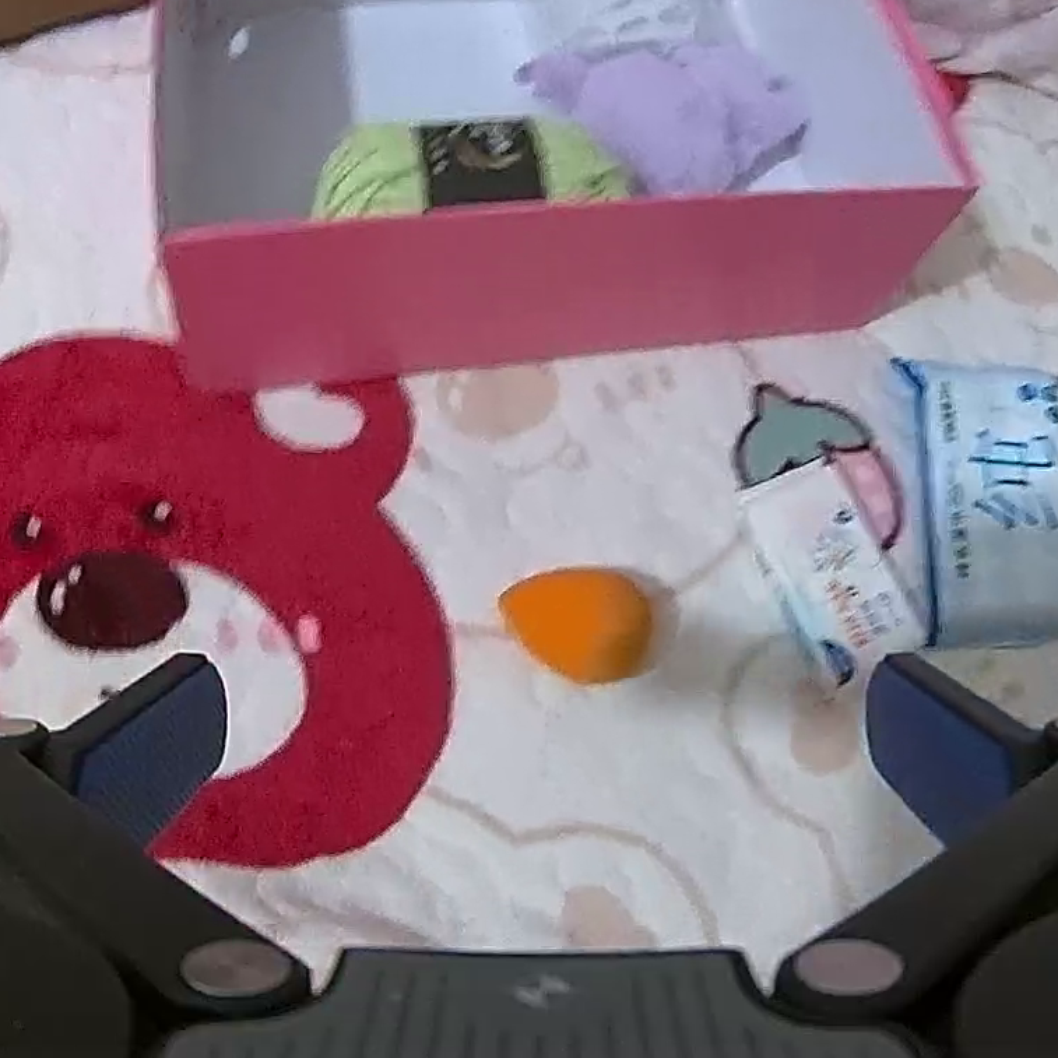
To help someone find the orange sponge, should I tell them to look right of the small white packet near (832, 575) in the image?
No.

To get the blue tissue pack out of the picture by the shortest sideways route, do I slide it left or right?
Right.

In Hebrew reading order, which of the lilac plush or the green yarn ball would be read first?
The lilac plush.

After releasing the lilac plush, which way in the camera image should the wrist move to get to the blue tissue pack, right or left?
Right.

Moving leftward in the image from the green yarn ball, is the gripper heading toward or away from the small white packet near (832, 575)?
Away from.

